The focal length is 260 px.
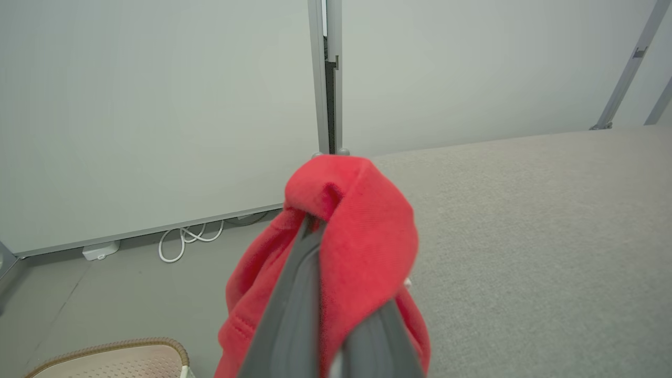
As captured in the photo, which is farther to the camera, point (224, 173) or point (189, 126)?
point (224, 173)

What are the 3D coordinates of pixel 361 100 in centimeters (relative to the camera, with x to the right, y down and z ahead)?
(7.7, -24.2, 71.6)

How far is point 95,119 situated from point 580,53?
1396 mm

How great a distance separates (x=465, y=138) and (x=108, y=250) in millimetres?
1227

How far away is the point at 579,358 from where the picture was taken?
0.637 feet

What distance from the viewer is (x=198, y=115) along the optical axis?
0.63 meters

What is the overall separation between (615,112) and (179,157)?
1597 millimetres

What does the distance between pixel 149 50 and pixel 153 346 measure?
0.58 m

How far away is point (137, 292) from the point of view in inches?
26.58

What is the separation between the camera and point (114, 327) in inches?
23.45

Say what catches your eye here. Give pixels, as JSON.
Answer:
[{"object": "bunched fabric", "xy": [362, 231]}]

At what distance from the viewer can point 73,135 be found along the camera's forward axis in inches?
22.70

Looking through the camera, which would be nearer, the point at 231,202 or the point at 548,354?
the point at 548,354

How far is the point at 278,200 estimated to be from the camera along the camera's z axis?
83.0cm

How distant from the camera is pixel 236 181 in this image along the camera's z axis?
0.76 m

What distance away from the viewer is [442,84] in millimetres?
741

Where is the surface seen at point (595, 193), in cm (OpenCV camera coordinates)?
(37.8, 1.0, 35.2)

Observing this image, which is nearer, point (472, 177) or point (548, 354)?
point (548, 354)
